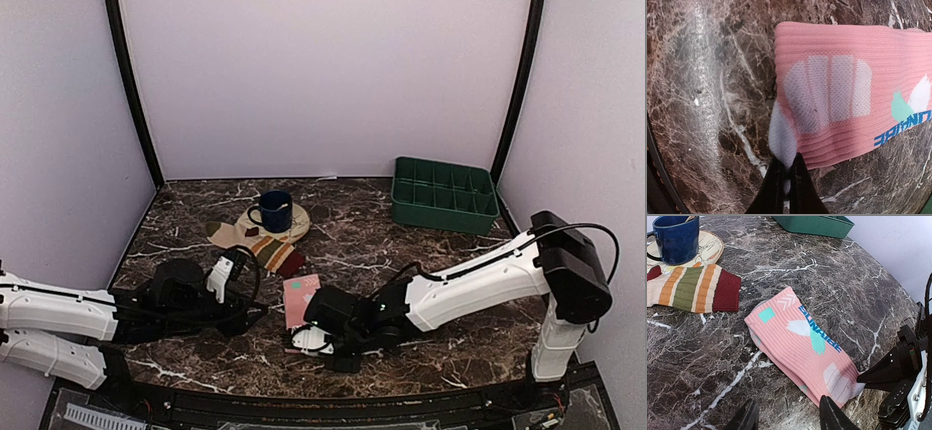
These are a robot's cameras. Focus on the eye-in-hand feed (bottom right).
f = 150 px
**How far does the camera sit from the round coaster near column 714, row 249?**
26.5 cm

**Could you estimate how far the pink sock near column 803, row 345 is from the camera?**
20.5 cm

**Please tell me the depth of the striped sock near column 692, row 288 as seen from the camera.**
19.5 cm

**Which is the far one, the spot at pixel column 755, row 313 or the spot at pixel column 889, row 399?**
the spot at pixel column 755, row 313

